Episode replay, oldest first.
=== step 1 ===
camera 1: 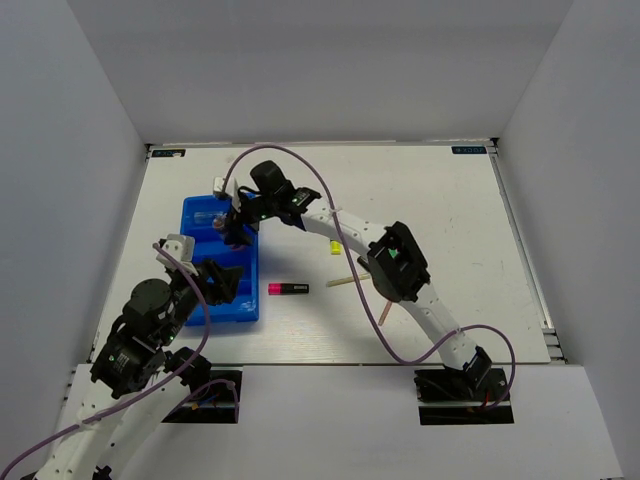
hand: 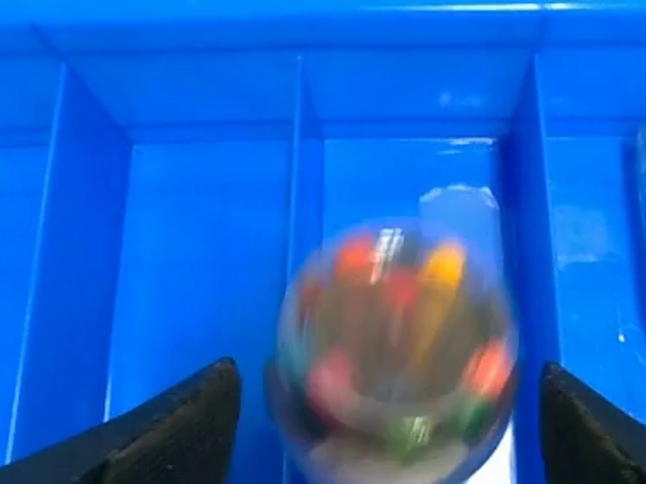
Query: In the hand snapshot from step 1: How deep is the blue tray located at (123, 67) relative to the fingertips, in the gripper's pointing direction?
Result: 0.130 metres
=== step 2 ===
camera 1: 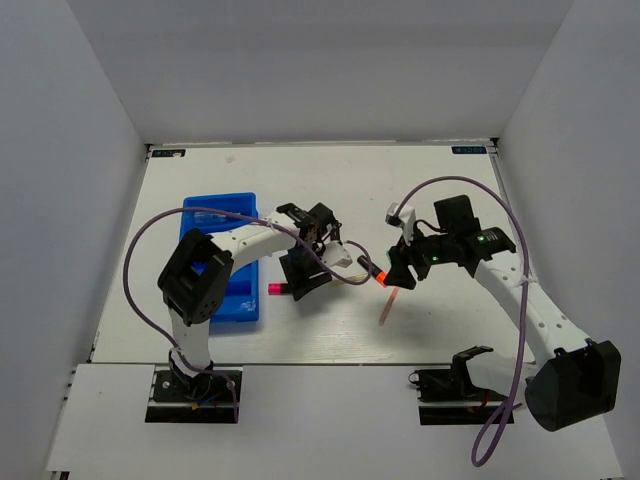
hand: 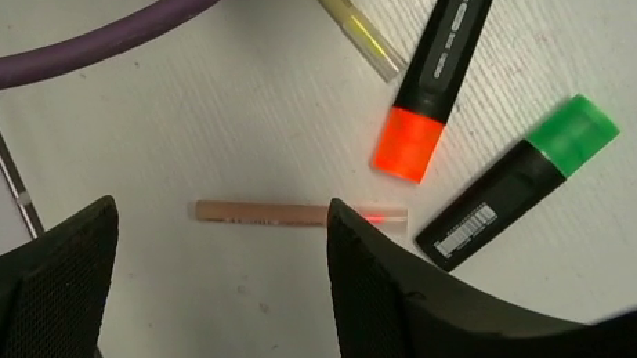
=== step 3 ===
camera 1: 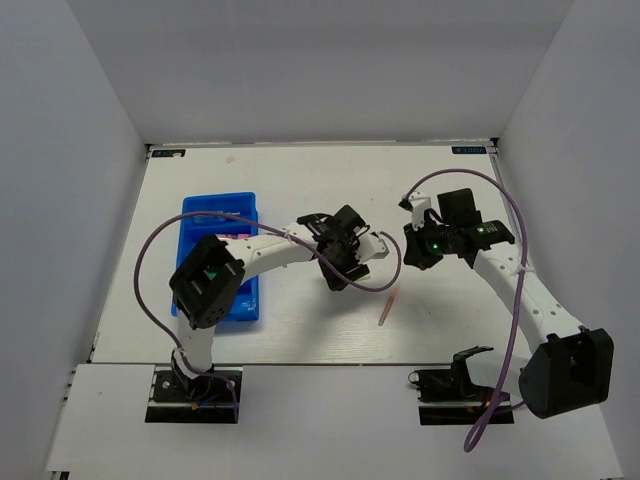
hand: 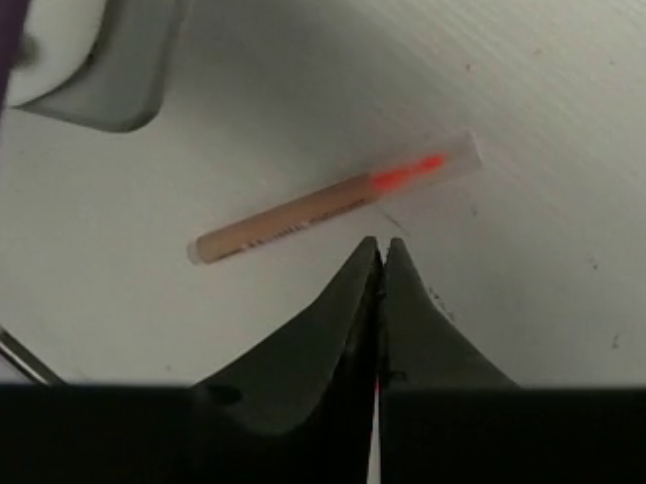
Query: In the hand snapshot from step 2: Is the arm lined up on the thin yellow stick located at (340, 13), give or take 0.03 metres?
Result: no
